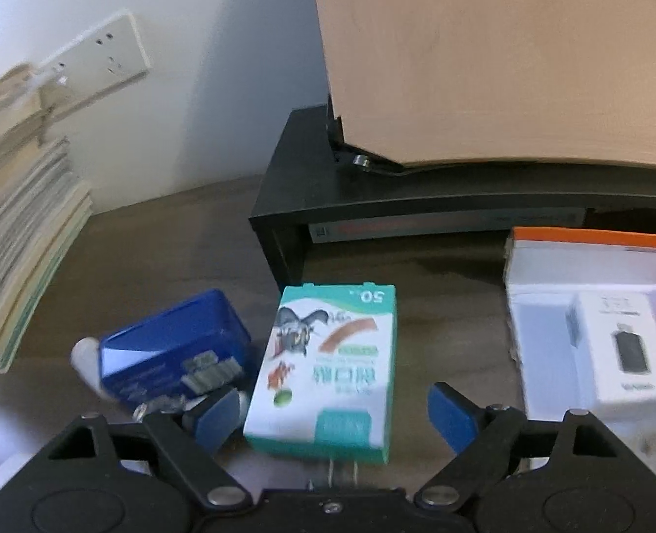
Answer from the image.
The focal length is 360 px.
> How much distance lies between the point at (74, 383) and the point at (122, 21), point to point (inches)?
Roughly 15.0 inches.
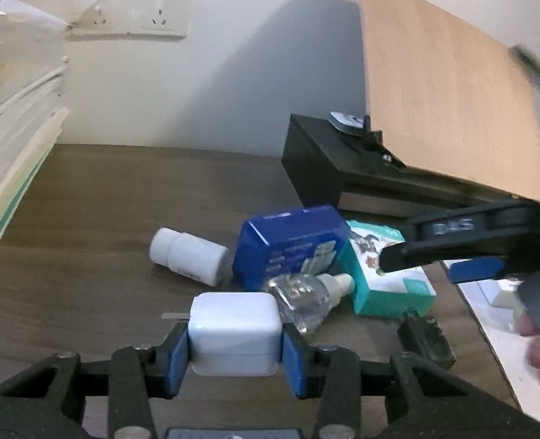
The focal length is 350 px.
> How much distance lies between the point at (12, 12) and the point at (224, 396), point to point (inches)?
Roughly 10.7 inches.
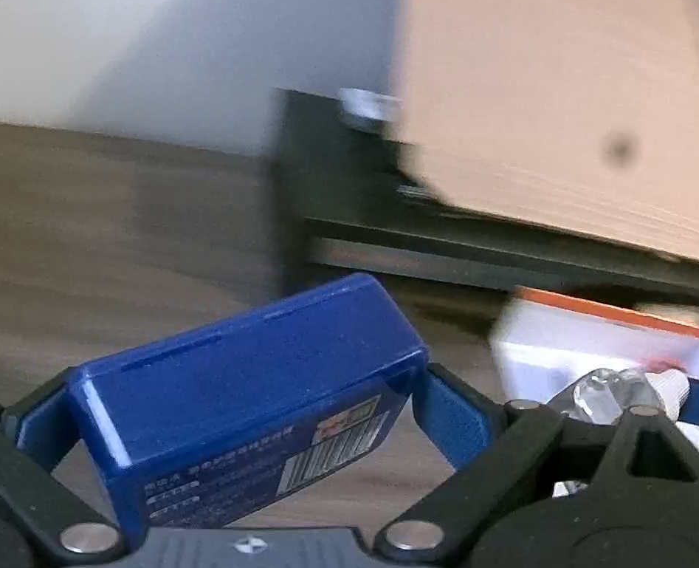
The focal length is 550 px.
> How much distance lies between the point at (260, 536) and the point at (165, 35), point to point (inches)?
Roughly 17.5 inches.
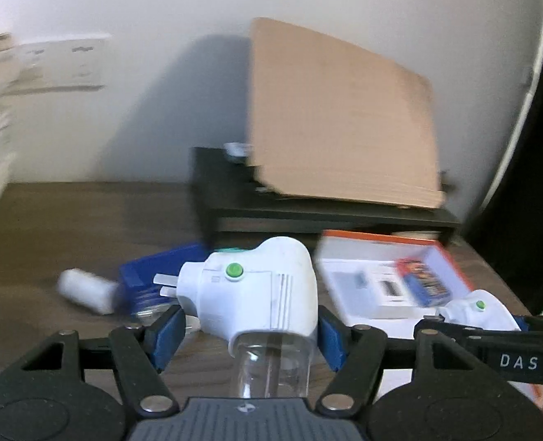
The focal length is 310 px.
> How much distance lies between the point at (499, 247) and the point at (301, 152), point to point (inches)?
Roughly 32.4 inches.
